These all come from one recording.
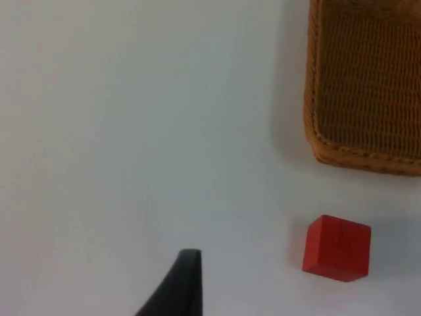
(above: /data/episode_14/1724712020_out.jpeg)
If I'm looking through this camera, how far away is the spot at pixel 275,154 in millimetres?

approx. 470 millimetres

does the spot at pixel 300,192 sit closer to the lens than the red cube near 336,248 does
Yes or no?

no

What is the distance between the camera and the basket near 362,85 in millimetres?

approx. 511 millimetres

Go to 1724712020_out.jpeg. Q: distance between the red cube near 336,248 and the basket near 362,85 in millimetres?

approx. 232 millimetres

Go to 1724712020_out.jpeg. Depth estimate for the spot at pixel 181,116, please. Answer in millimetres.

approx. 479 millimetres

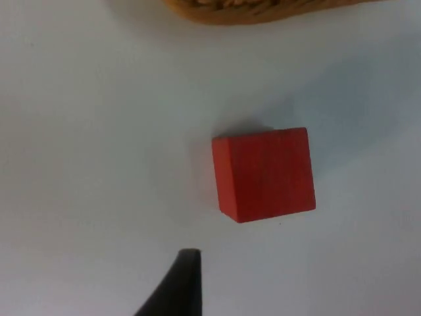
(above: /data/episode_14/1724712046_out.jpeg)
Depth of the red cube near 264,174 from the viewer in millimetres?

approx. 231 millimetres

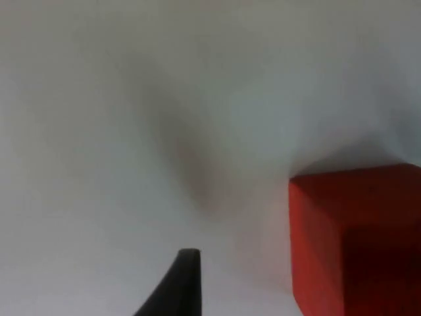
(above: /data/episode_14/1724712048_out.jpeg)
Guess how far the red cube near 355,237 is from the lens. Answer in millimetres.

approx. 105 millimetres

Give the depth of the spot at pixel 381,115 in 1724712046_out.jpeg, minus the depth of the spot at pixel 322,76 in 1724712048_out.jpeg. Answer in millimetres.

151 millimetres

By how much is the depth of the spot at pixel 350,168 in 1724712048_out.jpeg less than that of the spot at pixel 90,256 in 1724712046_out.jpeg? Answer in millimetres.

104 millimetres

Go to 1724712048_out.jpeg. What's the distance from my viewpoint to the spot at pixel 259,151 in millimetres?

approx. 150 millimetres

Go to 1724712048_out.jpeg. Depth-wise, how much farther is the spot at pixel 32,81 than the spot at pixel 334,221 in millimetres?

approx. 30 millimetres

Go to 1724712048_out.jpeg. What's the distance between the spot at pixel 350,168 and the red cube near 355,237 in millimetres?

approx. 55 millimetres

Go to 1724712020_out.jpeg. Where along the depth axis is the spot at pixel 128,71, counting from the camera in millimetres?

approx. 498 millimetres

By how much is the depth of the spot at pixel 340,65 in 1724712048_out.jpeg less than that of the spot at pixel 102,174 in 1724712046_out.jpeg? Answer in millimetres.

113 millimetres

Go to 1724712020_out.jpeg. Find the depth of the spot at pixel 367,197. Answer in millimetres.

approx. 458 millimetres

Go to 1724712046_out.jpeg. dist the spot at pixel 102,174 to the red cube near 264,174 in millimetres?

approx. 104 millimetres

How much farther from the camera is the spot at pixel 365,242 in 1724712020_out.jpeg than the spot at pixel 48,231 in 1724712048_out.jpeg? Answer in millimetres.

237 millimetres

